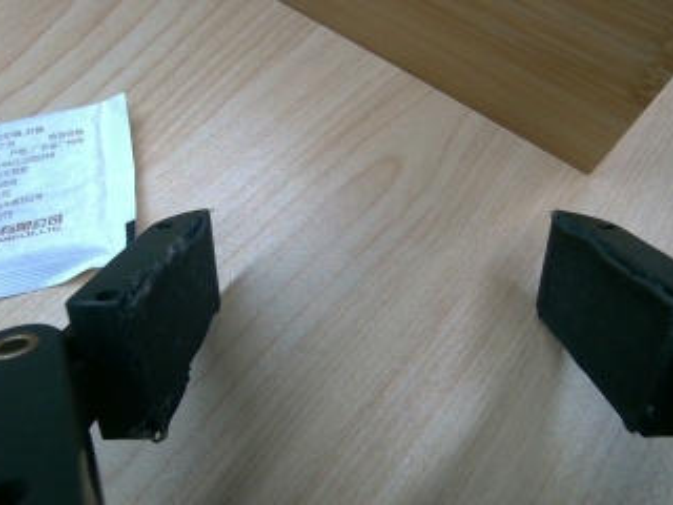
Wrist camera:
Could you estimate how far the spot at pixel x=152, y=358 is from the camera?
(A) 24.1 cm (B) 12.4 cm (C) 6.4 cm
C
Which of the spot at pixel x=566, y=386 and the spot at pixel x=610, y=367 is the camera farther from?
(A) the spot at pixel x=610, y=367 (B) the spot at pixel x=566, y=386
B
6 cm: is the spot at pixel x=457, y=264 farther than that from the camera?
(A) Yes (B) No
A
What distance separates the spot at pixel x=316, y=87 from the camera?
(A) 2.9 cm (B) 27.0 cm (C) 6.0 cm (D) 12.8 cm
D
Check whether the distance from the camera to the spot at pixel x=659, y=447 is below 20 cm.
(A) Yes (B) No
A
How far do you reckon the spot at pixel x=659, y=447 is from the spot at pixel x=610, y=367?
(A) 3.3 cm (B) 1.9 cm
A
